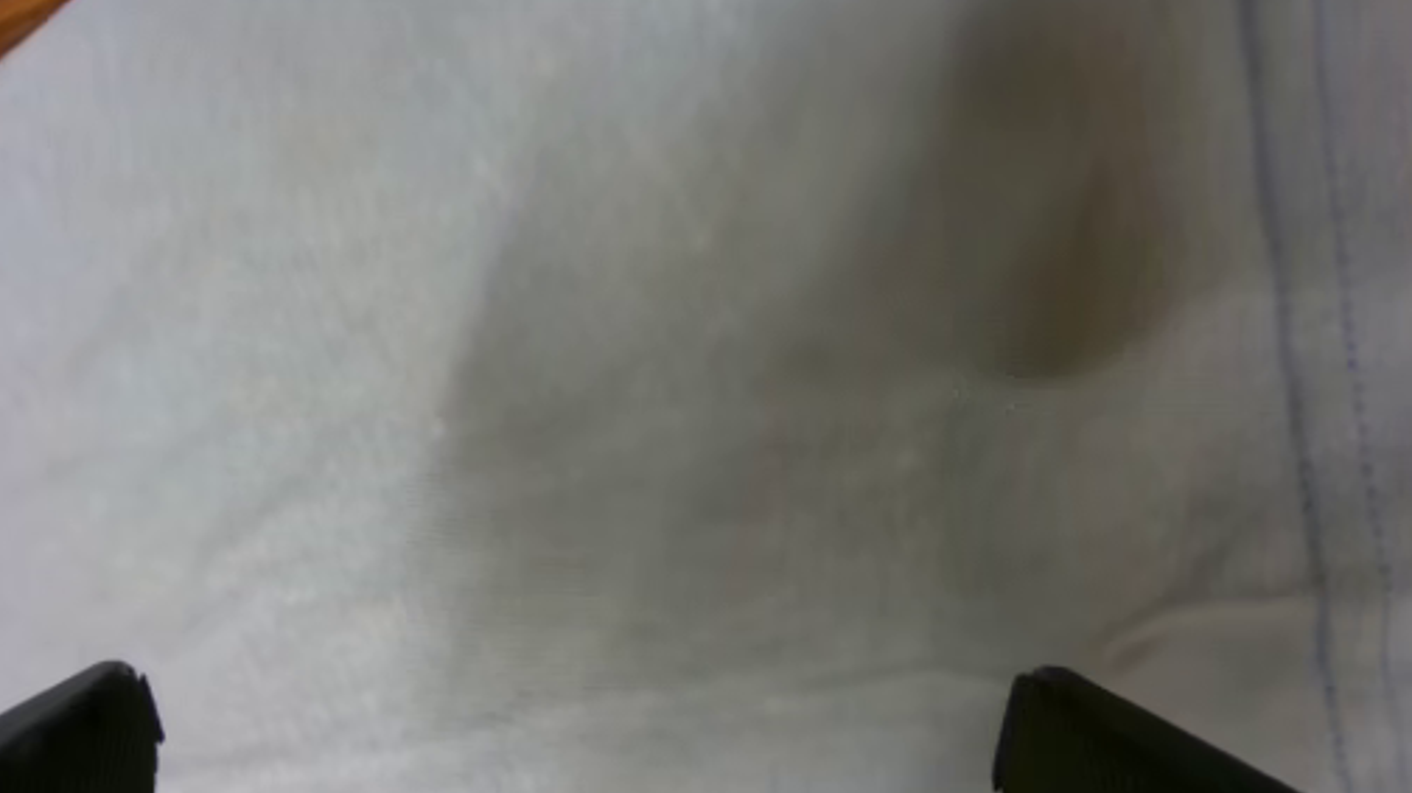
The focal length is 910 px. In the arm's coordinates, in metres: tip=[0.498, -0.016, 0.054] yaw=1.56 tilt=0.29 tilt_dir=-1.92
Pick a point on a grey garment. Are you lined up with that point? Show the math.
Grey garment: at (606, 326)
Going straight down, the gripper lands at: (675, 483)
Offset right in the image ≈ -0.011 m
Offset up in the image ≈ 0.025 m
Image right, in the arm's axes = (cos(yaw), sin(yaw)) = (cos(1.56), sin(1.56)) = (0.011, 1.000)
Image up, in the arm's axes = (-sin(yaw), cos(yaw)) = (-1.000, 0.011)
Move = offset right * image right + offset up * image up = -0.011 * (0.011, 1.000) + 0.025 * (-1.000, 0.011) = (-0.025, -0.011) m
Target = tip + move = (0.498, -0.016) + (-0.025, -0.011) = (0.473, -0.027) m
Distance to move = sqrt((-0.025)^2 + (-0.011)^2) = 0.027 m
Lined up (within 0.02 m)? 0.027 >= 0.02, so no
